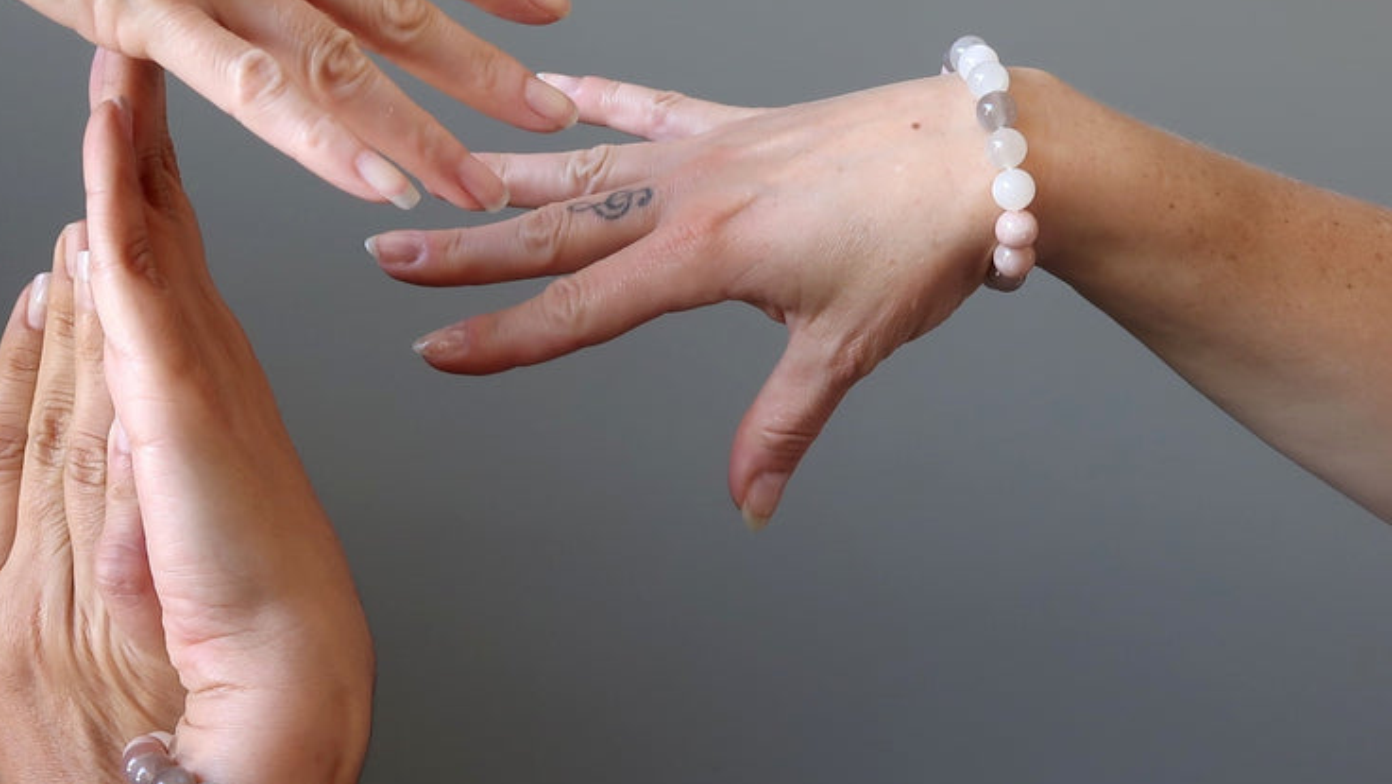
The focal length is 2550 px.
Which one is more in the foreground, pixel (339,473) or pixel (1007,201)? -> Pixel (1007,201).
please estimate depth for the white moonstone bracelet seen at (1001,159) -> 25.4 inches.
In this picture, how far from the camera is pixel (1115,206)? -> 25.9 inches.
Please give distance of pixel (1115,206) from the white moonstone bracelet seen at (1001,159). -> 1.5 inches.
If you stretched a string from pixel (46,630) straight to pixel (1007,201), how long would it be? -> 10.3 inches.
